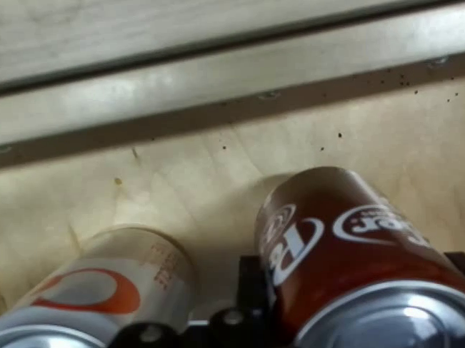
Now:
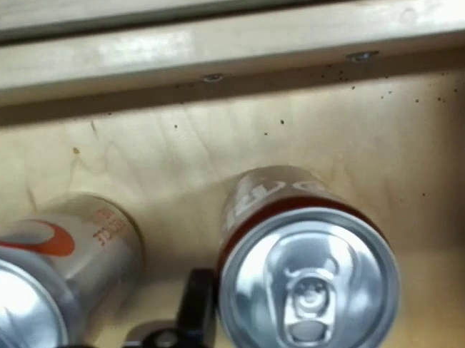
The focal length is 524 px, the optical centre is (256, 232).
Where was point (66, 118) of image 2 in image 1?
[106, 148]
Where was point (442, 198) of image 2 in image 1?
out of view
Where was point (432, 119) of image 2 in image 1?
out of view
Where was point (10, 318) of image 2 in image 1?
out of view
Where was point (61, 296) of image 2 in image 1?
out of view
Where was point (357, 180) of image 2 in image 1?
[423, 192]
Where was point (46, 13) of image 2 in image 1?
[108, 46]
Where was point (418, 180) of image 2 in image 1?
out of view
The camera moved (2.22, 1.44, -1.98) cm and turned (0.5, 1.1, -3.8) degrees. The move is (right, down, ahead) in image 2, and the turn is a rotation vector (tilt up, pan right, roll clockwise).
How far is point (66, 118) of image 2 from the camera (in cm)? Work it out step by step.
In image 1: (106, 148)
Lens distortion: small
With the camera's turn undone = (106, 148) rotated by (-0.5, -1.1, 3.8) degrees = (101, 142)
Shift in x = 101 - 66 = 35 px
Pixels from centre = 101 - 256 = -155 px
Depth = (focal length * move right - pixels from centre * move ahead) / shift = (524 * 2.22 - (-155) * (-1.98)) / 35 = (1163.28 - 306.9) / 35 = 856.38 / 35 = 24.5 cm
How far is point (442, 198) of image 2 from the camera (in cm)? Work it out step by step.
In image 1: out of view, so can't triangulate
Estimated depth ≈ 25.9 cm
